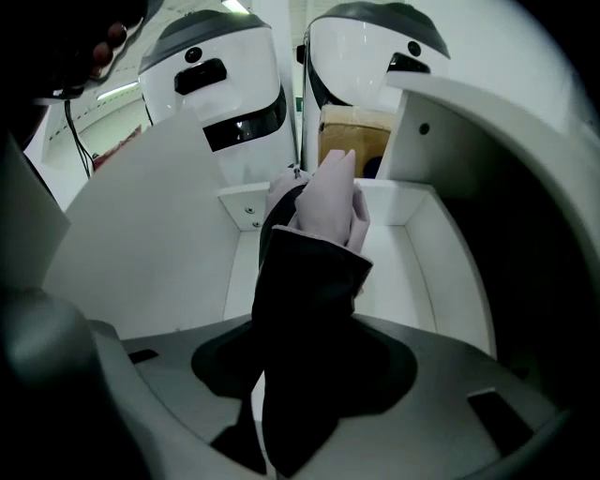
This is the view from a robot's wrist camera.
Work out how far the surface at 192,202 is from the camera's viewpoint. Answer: 4.9 in.
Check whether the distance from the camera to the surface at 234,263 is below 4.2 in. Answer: No.
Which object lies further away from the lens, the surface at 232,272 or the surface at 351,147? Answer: The surface at 351,147.
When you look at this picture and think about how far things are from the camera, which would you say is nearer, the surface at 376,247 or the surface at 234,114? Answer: The surface at 376,247.
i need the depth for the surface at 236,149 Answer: 16.0 in.
